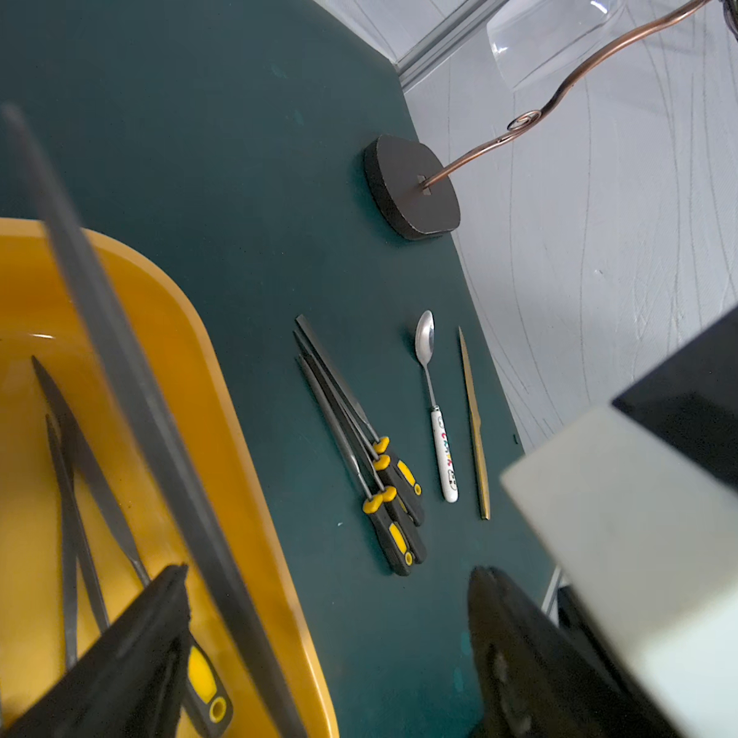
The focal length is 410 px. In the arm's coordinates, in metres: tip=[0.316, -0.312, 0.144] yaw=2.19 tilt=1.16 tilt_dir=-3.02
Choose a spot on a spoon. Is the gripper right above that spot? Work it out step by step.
Spoon: pixel (438, 435)
Spot straight below the gripper: (112, 587)
Gap right in the picture ≈ 0.276 m
Gap up in the picture ≈ 0.122 m
Picture right, in the arm's axes = (cos(yaw), sin(yaw)) = (cos(2.19), sin(2.19)) = (-0.580, 0.814)
Picture up, in the arm's axes = (-sin(yaw), cos(yaw)) = (-0.814, -0.580)
Move = gap right * picture right + gap up * picture up = 0.276 * (-0.580, 0.814) + 0.122 * (-0.814, -0.580) = (-0.259, 0.154) m
Target = tip + move = (0.316, -0.312) + (-0.259, 0.154) = (0.057, -0.158) m
Length of the move = sqrt((-0.259)^2 + 0.154^2) = 0.301 m
Lined up (within 0.02 m)? 0.301 >= 0.02, so no
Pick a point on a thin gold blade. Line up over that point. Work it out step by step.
Thin gold blade: pixel (475, 435)
Spot straight below the gripper: (112, 587)
Gap right in the picture ≈ 0.363 m
Gap up in the picture ≈ 0.141 m
Picture right, in the arm's axes = (cos(yaw), sin(yaw)) = (cos(2.19), sin(2.19)) = (-0.580, 0.814)
Picture up, in the arm's axes = (-sin(yaw), cos(yaw)) = (-0.814, -0.580)
Move = gap right * picture right + gap up * picture up = 0.363 * (-0.580, 0.814) + 0.141 * (-0.814, -0.580) = (-0.325, 0.214) m
Target = tip + move = (0.316, -0.312) + (-0.325, 0.214) = (-0.009, -0.098) m
Length of the move = sqrt((-0.325)^2 + 0.214^2) = 0.389 m
Lined up before moving (within 0.02 m)? 0.389 >= 0.02, so no
